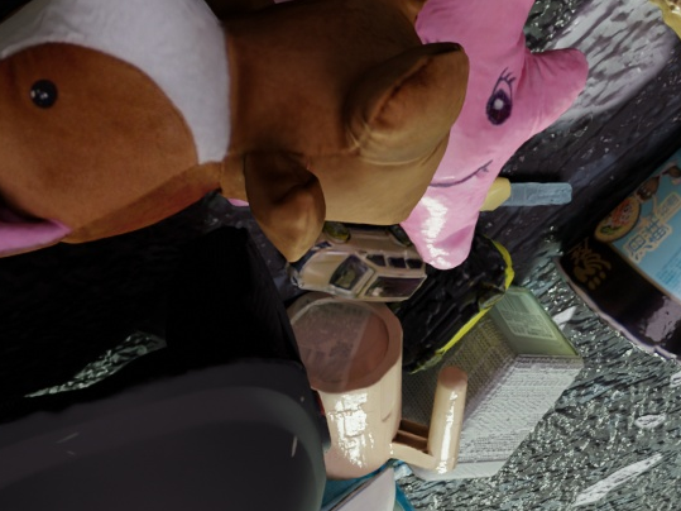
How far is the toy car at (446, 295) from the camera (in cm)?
74.1
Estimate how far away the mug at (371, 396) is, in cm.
72.6
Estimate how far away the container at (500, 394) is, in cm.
79.8
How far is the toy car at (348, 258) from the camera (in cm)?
67.5
